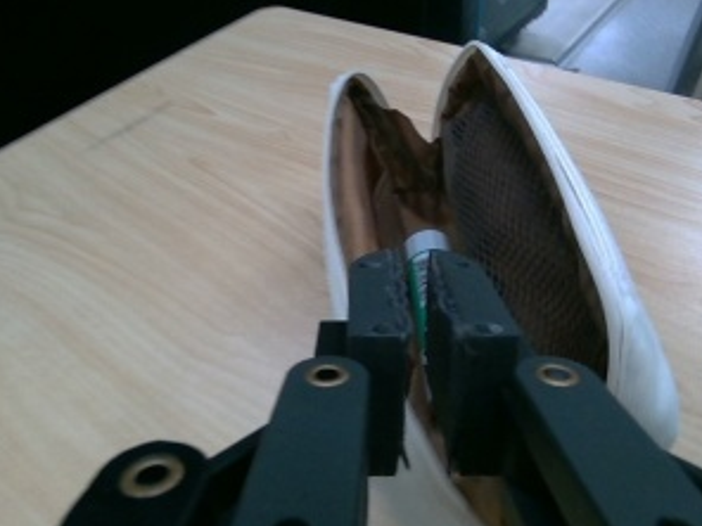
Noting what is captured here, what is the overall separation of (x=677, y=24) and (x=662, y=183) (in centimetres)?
186.9

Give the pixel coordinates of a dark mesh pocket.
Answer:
(513, 202)

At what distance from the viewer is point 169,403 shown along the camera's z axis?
25.4 cm

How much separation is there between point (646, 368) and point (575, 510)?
0.087 metres

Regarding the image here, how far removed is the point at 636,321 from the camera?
12.7 cm

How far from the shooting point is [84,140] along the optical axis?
0.434 meters

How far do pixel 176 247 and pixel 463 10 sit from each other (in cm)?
128.8

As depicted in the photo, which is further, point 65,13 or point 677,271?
point 65,13

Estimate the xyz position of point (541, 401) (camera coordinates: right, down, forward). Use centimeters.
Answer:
(2.4, 1.8, 6.5)

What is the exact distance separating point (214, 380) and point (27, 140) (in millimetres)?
324

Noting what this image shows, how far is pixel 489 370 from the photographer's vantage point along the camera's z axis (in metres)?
0.074

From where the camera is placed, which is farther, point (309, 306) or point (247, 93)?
point (247, 93)

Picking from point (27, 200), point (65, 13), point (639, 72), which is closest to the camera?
point (27, 200)

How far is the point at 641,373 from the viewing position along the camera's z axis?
0.124 meters

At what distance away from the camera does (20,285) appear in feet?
1.068

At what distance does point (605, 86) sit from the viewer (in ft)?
1.292

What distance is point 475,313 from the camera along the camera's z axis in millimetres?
79

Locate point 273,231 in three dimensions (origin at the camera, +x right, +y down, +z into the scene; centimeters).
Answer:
(-4.8, -2.0, 32.9)
